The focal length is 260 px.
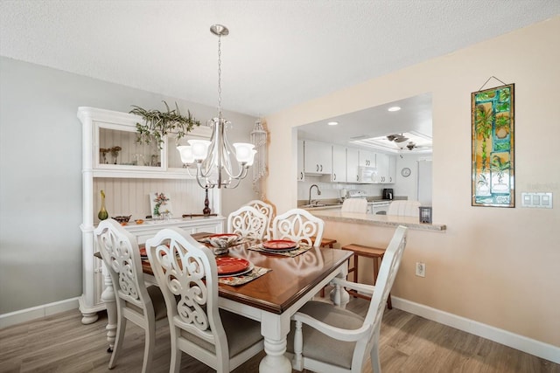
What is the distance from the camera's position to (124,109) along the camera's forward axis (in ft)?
9.73

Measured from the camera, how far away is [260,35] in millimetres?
2012

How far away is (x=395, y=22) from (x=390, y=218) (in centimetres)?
193

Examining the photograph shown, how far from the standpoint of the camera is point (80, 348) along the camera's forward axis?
78.9 inches

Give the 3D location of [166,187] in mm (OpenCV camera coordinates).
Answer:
(-1444, 11, 3291)

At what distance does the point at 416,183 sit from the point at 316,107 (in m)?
5.28

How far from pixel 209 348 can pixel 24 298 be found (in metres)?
2.37

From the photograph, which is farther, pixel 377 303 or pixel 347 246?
pixel 347 246

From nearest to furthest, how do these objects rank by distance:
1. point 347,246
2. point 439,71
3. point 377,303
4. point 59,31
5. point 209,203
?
point 377,303
point 59,31
point 439,71
point 347,246
point 209,203

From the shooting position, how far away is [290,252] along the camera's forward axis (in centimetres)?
189

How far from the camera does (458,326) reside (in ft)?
7.33

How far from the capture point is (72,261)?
8.74 feet

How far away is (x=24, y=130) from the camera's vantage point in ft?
7.94

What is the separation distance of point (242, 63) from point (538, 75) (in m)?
2.33

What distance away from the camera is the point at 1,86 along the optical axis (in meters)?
2.31

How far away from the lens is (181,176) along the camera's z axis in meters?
3.09

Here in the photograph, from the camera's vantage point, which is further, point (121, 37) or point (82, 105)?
point (82, 105)

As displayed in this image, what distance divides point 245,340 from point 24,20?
2.59 metres

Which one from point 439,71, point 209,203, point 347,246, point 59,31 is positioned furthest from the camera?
point 209,203

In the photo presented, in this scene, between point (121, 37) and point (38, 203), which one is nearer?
point (121, 37)

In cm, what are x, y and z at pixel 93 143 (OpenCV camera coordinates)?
(-178, -41, 246)

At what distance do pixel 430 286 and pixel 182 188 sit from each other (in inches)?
119

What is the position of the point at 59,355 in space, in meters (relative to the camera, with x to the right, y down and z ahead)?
(-1.64, 1.26, 1.92)
